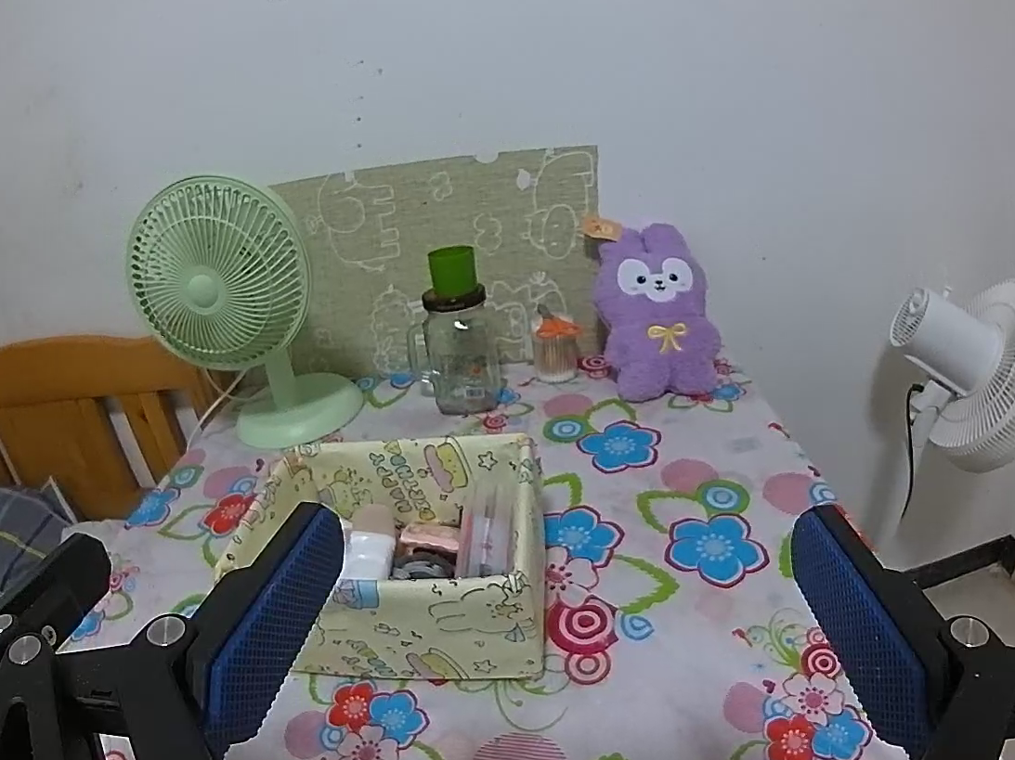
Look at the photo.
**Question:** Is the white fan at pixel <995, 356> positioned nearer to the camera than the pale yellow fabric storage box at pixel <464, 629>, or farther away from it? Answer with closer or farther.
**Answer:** farther

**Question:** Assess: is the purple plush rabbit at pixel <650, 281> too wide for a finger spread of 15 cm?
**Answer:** no

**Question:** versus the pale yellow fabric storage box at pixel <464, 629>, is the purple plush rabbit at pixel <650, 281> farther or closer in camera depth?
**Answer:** farther

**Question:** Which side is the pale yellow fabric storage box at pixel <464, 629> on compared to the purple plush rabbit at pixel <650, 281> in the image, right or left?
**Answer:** left

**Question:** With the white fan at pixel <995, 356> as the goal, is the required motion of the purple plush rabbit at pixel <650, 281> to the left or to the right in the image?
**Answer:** right

